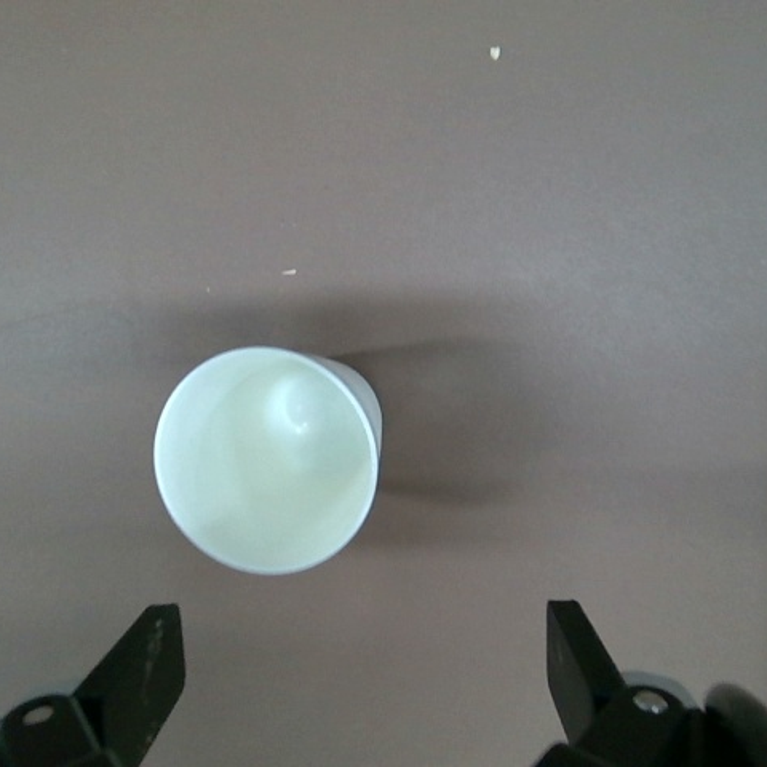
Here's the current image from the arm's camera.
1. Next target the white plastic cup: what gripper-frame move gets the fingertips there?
For the jaws to reach the white plastic cup, they need to travel 5.0 centimetres left, 2.5 centimetres up and 12.0 centimetres forward.
